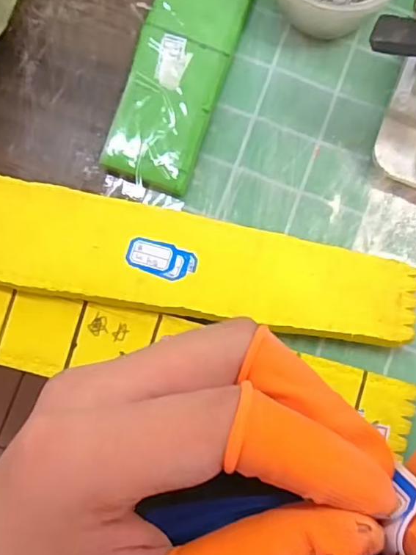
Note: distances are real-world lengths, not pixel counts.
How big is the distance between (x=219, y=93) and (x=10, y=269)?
0.175m

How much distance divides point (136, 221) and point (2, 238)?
79mm

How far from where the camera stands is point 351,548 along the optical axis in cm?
11.7

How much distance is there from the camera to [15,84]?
372 mm

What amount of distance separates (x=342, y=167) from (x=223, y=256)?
10.8 centimetres

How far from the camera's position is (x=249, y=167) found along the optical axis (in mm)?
350

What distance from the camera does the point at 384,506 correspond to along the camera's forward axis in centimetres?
12.4

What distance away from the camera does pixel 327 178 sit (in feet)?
1.138

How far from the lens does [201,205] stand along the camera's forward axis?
348 millimetres

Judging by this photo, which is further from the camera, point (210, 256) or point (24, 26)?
point (24, 26)

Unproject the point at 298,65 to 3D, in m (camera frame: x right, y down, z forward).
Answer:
(0.065, -0.147, 0.366)

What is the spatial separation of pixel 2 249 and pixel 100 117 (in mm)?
112

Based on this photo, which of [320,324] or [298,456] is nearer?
[298,456]

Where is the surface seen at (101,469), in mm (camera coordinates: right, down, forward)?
(-24, 44, 115)

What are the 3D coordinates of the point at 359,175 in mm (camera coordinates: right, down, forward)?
(106, -70, 345)

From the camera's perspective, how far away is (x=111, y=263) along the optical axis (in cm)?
32.1

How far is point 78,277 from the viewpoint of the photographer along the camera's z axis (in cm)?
31.8

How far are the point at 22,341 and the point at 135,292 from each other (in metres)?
0.077

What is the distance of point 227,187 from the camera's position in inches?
13.74

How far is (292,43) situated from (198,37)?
0.067 m

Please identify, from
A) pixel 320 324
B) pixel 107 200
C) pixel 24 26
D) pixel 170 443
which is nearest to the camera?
pixel 170 443

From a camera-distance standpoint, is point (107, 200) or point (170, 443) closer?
point (170, 443)

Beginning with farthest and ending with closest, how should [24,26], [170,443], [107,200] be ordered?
[24,26] → [107,200] → [170,443]
